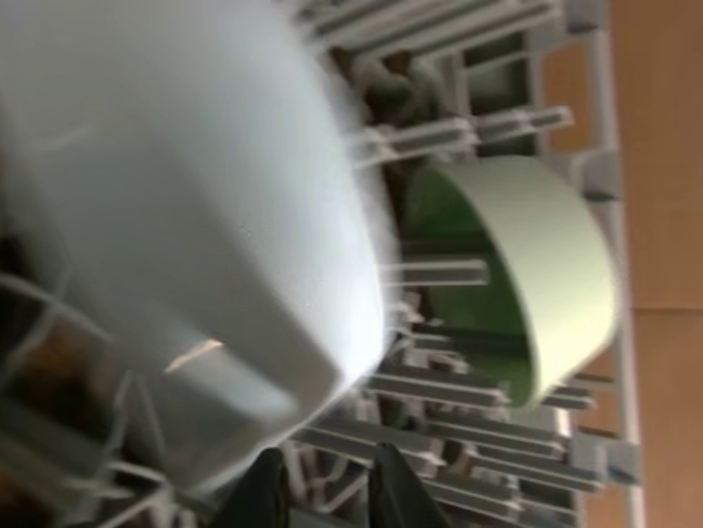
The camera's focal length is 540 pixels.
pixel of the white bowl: [175, 215]
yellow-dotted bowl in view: No.
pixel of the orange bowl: No orange bowl visible.
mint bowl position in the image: [540, 263]
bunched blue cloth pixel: Not in view.
